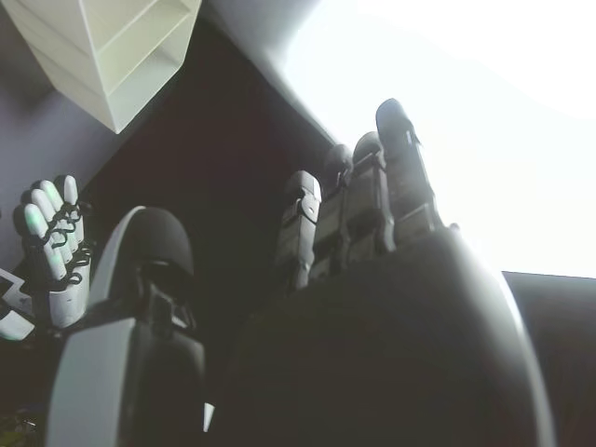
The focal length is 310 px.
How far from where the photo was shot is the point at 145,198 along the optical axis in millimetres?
789

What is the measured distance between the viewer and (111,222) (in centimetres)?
81.2

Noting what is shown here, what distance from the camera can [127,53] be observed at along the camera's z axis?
0.257 m

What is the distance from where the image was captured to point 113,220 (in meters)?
0.811

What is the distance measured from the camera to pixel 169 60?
1.194 feet
